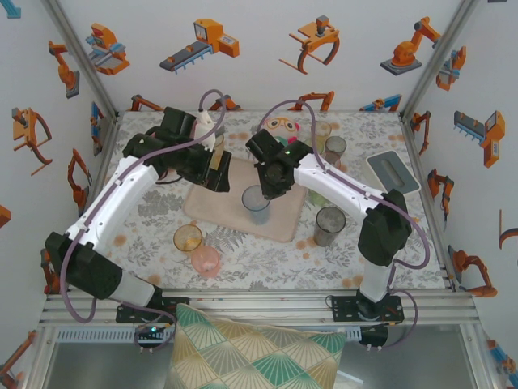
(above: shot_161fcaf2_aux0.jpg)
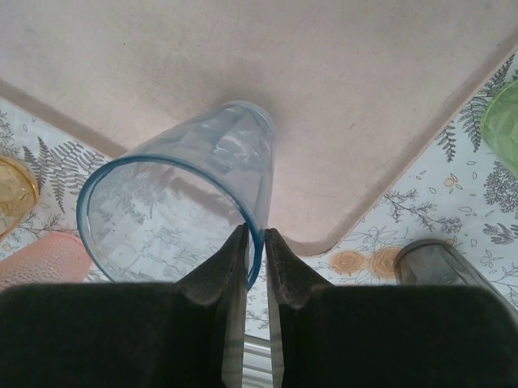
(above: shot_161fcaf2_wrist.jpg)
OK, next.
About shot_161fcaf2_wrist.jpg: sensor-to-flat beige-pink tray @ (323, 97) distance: 23.8 cm.
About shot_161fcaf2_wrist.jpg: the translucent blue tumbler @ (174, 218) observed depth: 18.0 cm.
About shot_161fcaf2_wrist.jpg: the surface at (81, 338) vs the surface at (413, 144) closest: The surface at (81, 338).
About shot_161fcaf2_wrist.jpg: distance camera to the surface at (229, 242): 12.0 cm.
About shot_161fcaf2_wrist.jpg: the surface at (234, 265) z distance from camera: 9.7 cm.
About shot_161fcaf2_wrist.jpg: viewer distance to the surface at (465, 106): 23.0 cm.
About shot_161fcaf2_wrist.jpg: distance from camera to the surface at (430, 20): 21.0 cm.
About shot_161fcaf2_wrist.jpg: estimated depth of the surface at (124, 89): 24.8 cm.
